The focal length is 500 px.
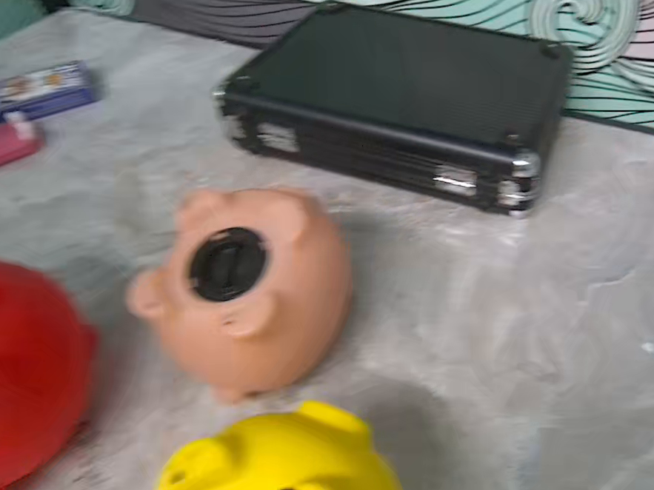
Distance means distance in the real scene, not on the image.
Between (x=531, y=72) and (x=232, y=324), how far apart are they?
13.82 inches

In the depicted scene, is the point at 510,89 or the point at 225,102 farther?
the point at 225,102

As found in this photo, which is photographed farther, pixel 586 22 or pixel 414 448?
pixel 586 22

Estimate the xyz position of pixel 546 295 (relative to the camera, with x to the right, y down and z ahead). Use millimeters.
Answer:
(166, 37, 355)

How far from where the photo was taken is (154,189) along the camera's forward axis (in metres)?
0.513

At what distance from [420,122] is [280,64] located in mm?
161

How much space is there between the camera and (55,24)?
2.575 feet

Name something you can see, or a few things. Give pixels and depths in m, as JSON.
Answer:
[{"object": "black plug", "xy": [228, 264], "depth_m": 0.305}]

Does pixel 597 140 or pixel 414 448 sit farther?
pixel 597 140

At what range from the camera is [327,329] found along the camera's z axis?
12.61 inches

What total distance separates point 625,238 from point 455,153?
162mm

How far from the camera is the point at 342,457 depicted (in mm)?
224

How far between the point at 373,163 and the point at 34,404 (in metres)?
0.267

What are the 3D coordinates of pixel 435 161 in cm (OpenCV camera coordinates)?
(9.1, -6.5, 40.7)

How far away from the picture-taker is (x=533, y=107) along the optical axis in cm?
40.8

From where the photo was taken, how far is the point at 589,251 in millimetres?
373

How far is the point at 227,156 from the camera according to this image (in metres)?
0.532

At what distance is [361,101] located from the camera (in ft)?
1.467
